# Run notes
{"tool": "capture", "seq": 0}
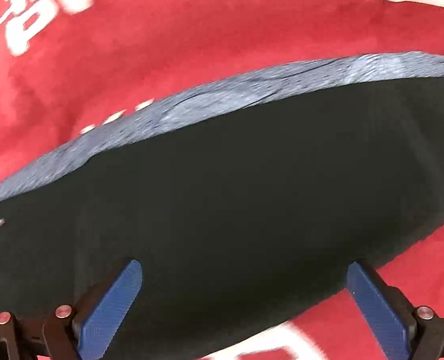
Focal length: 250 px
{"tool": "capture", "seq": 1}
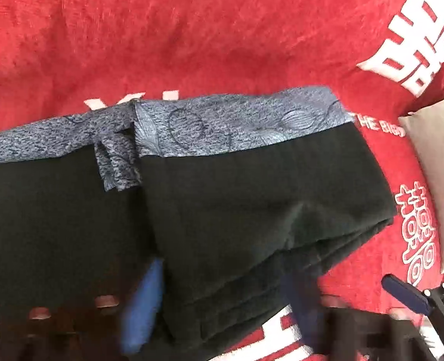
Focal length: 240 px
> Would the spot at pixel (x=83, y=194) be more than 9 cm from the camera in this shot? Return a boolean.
True
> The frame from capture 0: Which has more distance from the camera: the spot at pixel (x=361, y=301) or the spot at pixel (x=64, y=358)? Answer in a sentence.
Ranking the spot at pixel (x=64, y=358) and the spot at pixel (x=361, y=301) by depth, the farther comes out as the spot at pixel (x=361, y=301).
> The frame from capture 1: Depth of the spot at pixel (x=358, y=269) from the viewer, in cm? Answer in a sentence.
From where the picture was taken, the spot at pixel (x=358, y=269) is about 22.7 cm away.
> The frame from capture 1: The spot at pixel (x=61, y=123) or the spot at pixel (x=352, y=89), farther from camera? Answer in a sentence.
Between the spot at pixel (x=61, y=123) and the spot at pixel (x=352, y=89), the object deeper in the scene is the spot at pixel (x=352, y=89).
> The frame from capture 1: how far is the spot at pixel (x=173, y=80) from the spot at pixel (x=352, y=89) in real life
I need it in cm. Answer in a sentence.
The distance of the spot at pixel (x=352, y=89) from the spot at pixel (x=173, y=80) is about 26.5 cm.
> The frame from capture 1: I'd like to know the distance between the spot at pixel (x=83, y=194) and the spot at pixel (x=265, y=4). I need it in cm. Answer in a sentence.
From the spot at pixel (x=83, y=194) to the spot at pixel (x=265, y=4) it is 22.2 cm.
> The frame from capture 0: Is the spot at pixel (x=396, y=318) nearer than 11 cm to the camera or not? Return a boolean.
True
